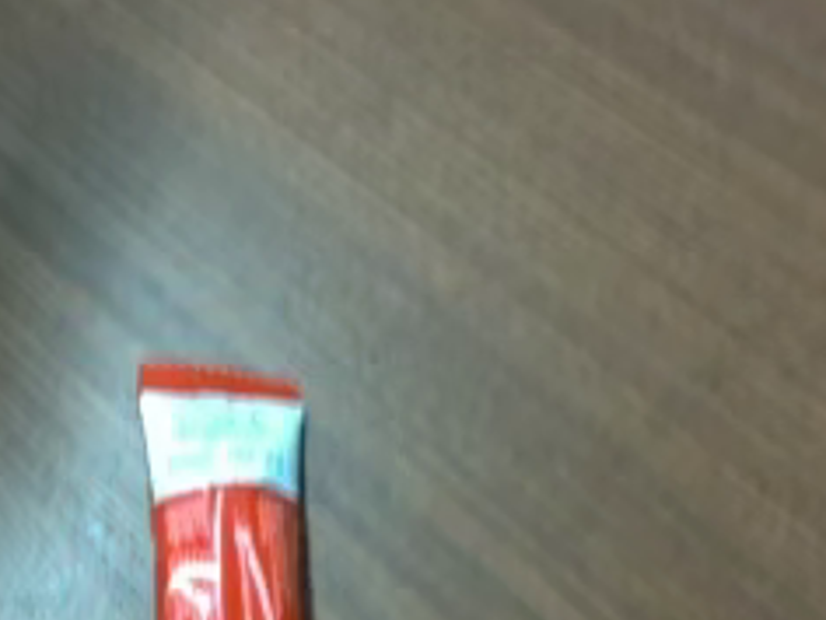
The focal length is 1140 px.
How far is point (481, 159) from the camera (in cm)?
27.0
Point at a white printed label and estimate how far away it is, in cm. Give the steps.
Pixel: (218, 436)
Endpoints: (148, 446), (299, 446)
Apparent size = 299 - 148 = 151 px
Physical size ~ 3.0 cm
Distance from the camera = focal length * physical size / apparent size = 1140 * 3.0 / 151 = 22.6 cm
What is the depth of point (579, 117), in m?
0.276
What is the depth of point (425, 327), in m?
0.248
